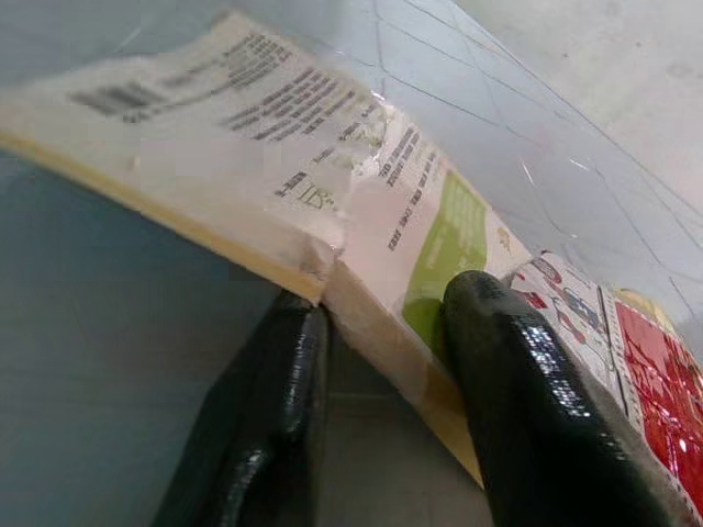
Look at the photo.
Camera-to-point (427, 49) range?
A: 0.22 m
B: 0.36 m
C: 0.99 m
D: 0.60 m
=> B
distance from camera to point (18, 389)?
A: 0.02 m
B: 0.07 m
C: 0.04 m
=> B
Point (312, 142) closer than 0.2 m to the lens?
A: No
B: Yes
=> B
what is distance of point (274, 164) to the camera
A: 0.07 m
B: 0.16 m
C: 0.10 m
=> C
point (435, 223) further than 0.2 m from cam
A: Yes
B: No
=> B
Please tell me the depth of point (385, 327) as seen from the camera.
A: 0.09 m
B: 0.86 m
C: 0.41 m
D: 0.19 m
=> A
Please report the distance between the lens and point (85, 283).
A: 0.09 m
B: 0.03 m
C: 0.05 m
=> A
